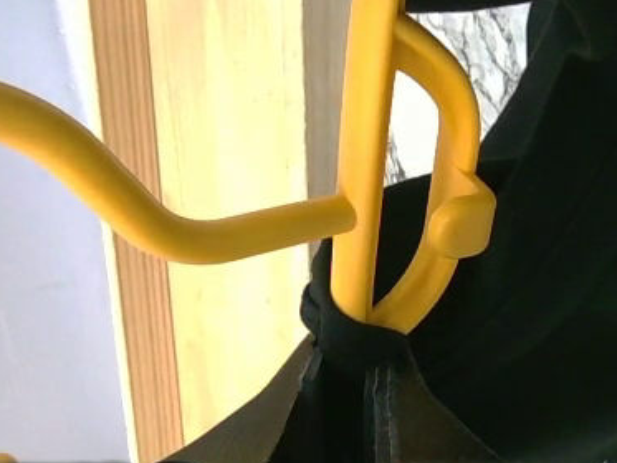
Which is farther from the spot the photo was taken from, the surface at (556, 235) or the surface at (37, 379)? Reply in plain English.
In this photo, of the surface at (556, 235) and the surface at (37, 379), the more distant one is the surface at (37, 379).
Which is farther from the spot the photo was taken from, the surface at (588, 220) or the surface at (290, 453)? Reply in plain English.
In this photo, of the surface at (588, 220) and the surface at (290, 453), the more distant one is the surface at (588, 220).
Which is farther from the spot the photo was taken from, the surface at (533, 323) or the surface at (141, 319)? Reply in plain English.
In this photo, of the surface at (533, 323) and the surface at (141, 319), the more distant one is the surface at (141, 319).
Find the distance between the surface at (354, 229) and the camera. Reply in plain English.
The image puts the surface at (354, 229) at a depth of 0.104 m.
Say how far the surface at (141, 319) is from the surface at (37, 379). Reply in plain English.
distance from the surface at (141, 319) to the surface at (37, 379) is roughly 0.127 m
